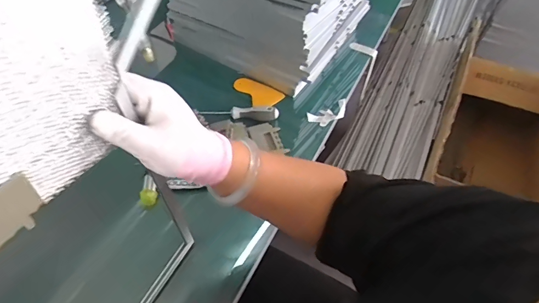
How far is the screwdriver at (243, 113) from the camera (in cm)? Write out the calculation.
Edge pixels: (199, 113), (279, 113)
Real size parallel to the image plane ≈ 15.5 cm
Size in pixels = 279 - 199 = 80 px
Focal length ≈ 370 px
Distance = focal length × real size / size in pixels = 370 × 15.5 / 80 = 71.7 cm
